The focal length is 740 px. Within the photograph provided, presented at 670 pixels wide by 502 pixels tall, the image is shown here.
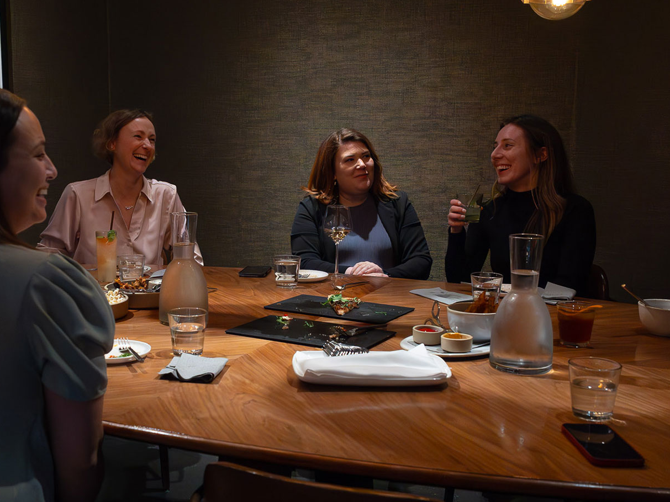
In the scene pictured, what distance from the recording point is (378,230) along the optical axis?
11.8ft

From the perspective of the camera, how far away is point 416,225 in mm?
3620

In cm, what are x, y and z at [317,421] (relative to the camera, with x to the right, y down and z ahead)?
(-3, 33, 143)

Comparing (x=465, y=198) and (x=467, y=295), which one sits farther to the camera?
(x=465, y=198)

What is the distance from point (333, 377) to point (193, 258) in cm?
74

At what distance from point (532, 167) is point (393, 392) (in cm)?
194

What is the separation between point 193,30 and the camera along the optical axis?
473 cm

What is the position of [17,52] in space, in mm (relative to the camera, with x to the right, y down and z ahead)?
(-1838, -1152, 4154)

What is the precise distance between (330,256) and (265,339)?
1.57 metres

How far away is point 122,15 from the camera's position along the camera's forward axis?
15.9 ft

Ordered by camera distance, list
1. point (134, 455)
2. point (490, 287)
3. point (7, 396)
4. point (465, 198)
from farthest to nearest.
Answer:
1. point (465, 198)
2. point (134, 455)
3. point (490, 287)
4. point (7, 396)

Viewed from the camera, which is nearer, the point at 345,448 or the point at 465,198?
the point at 345,448

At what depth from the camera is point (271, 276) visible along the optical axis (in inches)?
117

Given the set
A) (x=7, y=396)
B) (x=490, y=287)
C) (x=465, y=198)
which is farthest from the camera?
(x=465, y=198)

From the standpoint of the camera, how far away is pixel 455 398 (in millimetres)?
1591

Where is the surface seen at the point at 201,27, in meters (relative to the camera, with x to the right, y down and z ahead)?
(-0.86, -1.44, 4.72)

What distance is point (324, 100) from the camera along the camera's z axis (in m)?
4.60

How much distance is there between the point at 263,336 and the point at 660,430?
1.00 metres

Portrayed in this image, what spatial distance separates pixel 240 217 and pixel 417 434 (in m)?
3.59

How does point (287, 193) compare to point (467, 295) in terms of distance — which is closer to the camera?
point (467, 295)

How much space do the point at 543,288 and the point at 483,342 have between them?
2.40 ft

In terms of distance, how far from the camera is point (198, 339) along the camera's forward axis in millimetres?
1816

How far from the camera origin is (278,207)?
188 inches
